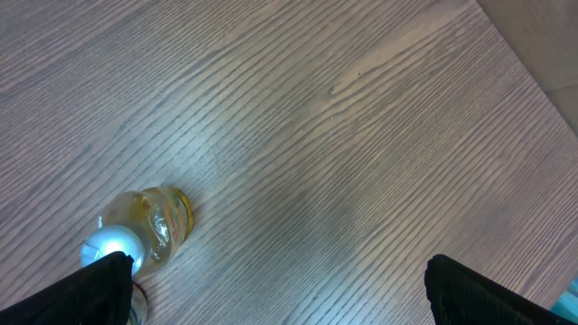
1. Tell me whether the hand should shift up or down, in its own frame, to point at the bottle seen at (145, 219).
down
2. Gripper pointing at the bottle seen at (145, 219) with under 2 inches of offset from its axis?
no
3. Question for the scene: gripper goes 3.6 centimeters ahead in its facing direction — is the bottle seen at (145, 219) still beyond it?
yes
